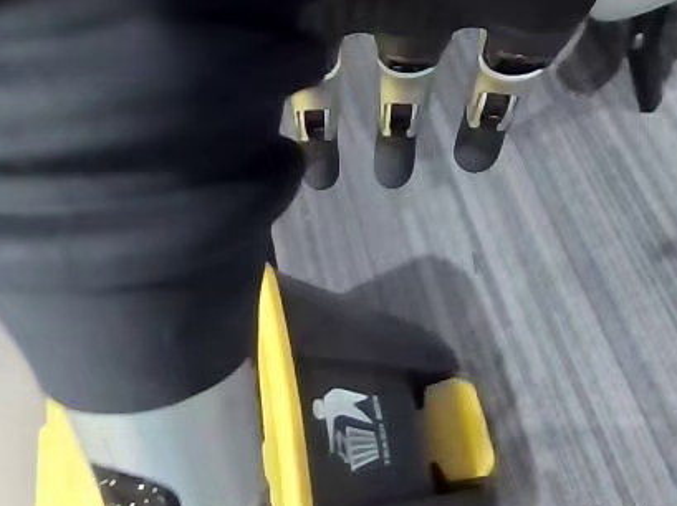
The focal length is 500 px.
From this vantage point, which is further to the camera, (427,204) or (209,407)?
(427,204)

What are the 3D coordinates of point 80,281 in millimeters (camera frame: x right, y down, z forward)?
(-24, 3, 46)

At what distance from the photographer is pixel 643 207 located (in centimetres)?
58.1

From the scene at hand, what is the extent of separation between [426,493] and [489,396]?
0.561ft

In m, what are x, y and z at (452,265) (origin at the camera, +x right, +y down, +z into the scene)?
(0.162, 0.017, 0.709)

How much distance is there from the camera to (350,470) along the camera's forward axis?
1.347ft

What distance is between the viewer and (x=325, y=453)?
0.391 metres

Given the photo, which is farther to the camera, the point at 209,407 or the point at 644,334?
the point at 644,334

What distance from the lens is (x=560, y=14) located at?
90 millimetres

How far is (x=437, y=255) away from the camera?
0.728 metres

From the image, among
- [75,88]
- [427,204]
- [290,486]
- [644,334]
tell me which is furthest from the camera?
[427,204]

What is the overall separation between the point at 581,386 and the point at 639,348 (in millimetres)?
74

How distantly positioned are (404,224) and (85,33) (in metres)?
0.748

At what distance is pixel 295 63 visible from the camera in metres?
0.052

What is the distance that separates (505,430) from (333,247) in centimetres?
40.2

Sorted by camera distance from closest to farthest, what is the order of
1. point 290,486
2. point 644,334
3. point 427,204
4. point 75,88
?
point 75,88
point 290,486
point 644,334
point 427,204

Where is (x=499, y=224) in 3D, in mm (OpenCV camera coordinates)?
(218, -39, 681)

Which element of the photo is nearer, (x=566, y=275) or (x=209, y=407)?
(x=209, y=407)

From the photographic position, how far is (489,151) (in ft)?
0.583

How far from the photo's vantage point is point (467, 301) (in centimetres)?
68.3

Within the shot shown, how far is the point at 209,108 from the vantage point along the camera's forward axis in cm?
4.5

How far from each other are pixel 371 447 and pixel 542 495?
0.250 metres
